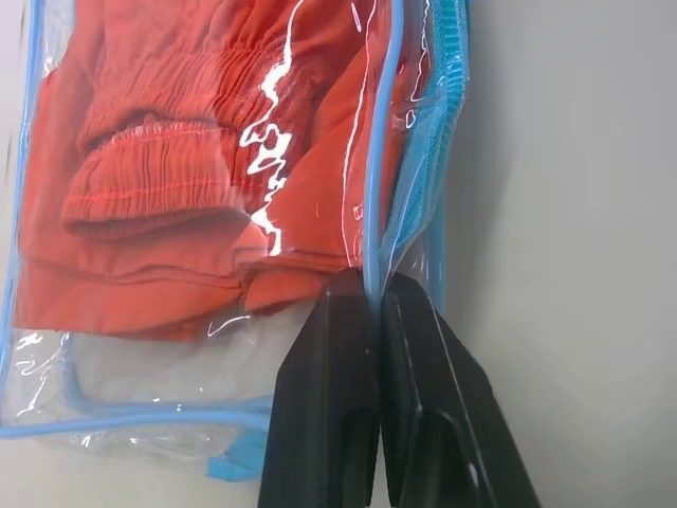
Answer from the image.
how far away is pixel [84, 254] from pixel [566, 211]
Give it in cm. 16.2 centimetres
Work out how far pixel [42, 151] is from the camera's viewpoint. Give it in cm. 17.2 centimetres
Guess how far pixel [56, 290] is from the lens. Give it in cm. 16.0 centimetres
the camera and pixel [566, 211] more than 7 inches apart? No
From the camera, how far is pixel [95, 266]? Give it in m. 0.150 metres
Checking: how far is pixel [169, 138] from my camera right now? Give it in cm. 13.3 centimetres
